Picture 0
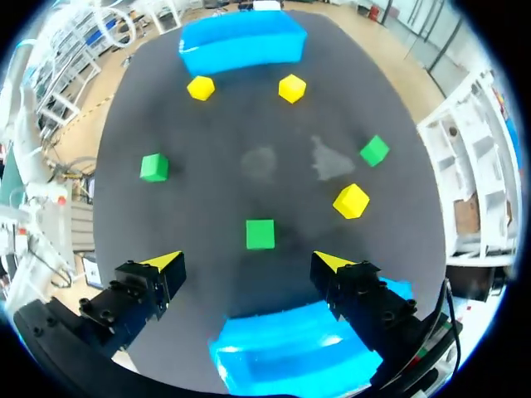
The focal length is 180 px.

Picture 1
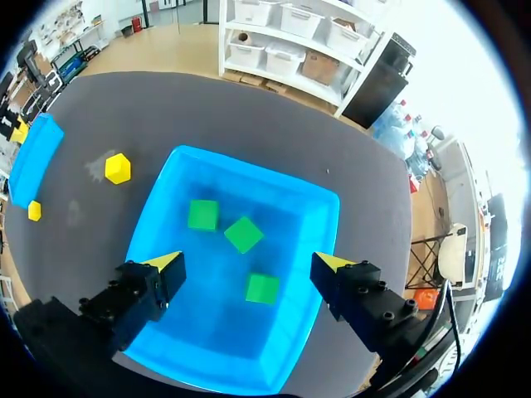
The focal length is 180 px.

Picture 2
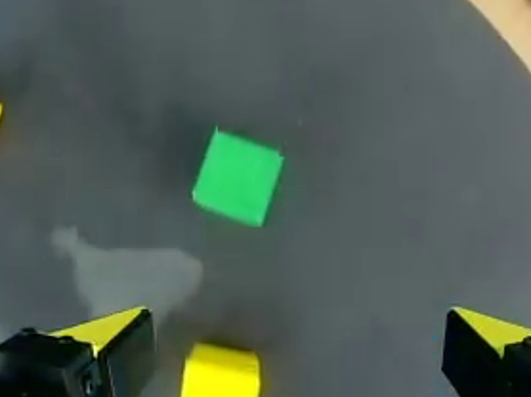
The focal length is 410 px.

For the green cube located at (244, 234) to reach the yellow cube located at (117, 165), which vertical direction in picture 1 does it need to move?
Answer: Up
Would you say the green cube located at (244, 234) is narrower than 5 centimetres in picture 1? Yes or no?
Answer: Yes
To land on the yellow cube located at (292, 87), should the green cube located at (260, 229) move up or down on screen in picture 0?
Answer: Up
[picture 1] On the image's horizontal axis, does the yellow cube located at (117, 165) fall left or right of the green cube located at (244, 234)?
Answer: Left
